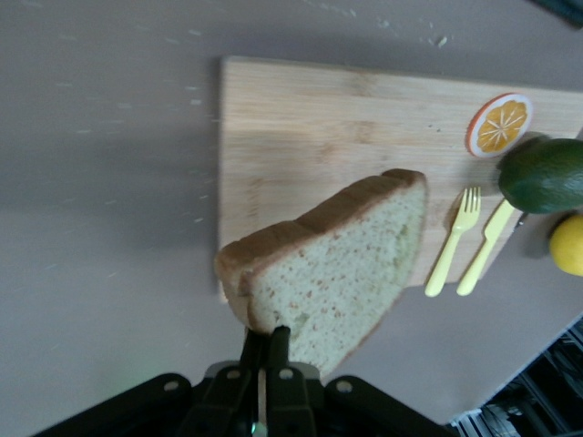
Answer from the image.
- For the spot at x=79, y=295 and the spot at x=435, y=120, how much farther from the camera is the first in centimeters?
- approximately 5.0cm
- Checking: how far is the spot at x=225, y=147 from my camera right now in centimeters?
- approximately 25.9cm
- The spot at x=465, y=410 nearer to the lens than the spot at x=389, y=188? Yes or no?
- no
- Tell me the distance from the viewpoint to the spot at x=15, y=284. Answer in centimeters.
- approximately 30.9cm
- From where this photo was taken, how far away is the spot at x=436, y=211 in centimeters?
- approximately 35.1cm
